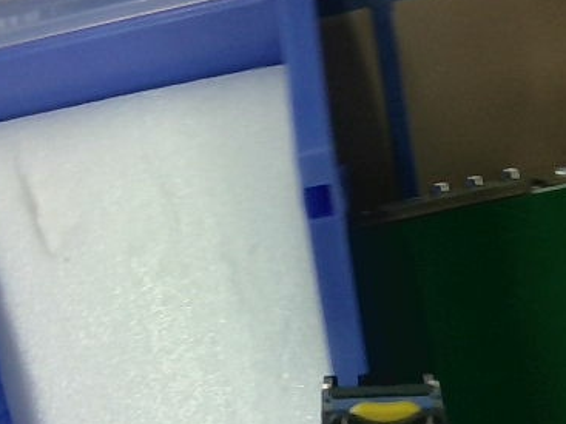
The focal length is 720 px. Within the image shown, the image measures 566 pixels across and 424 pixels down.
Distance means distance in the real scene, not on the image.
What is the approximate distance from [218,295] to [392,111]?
0.402 ft

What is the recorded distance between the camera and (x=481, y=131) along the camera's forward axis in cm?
34.7

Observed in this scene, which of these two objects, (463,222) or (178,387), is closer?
(463,222)

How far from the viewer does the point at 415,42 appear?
346 millimetres

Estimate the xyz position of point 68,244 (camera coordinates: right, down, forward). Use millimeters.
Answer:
(-100, 16, 344)

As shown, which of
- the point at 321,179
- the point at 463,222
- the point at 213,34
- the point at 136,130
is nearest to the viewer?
the point at 321,179

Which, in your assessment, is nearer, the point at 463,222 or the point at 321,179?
the point at 321,179

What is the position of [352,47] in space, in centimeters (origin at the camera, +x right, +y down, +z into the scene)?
(3.4, -7.9, 35.0)

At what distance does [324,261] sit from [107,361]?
0.546ft

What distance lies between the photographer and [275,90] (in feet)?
1.074

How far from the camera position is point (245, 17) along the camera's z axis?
0.972 feet

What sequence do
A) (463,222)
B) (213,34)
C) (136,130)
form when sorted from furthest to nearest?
(136,130) > (213,34) > (463,222)

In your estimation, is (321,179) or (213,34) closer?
(321,179)

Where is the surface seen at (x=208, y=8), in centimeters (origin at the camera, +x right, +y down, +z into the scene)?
(-2.9, -8.0, 29.1)

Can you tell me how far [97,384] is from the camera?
34.7cm

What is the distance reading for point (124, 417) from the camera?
347mm

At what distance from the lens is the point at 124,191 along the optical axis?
0.339 meters

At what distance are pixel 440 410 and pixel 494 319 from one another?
5.53 inches

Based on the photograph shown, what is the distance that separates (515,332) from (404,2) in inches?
6.48

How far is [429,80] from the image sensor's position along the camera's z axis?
1.140ft

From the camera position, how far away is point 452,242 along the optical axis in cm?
28.5

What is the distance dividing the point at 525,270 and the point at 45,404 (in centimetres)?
23.4

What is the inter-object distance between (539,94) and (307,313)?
0.503 feet
